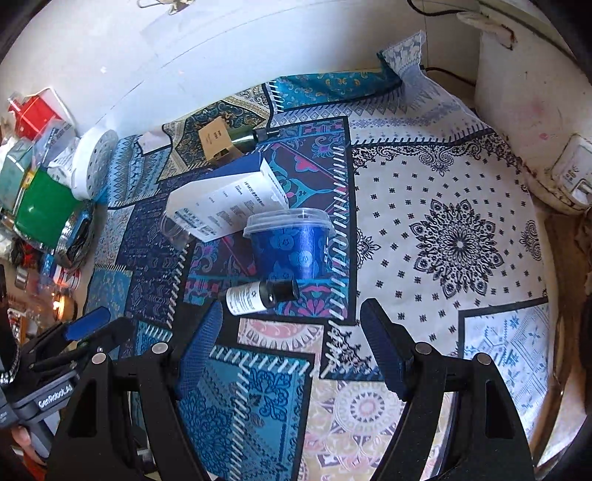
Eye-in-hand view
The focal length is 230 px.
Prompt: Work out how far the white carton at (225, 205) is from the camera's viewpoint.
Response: 0.217 m

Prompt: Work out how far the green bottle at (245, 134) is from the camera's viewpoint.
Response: 0.284 m

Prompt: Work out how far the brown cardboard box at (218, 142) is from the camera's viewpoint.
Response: 0.262 m

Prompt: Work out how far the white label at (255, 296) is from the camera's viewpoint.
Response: 0.194 m

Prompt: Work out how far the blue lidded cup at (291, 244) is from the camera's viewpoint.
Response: 0.164 m

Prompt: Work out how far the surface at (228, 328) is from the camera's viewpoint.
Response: 0.219 m

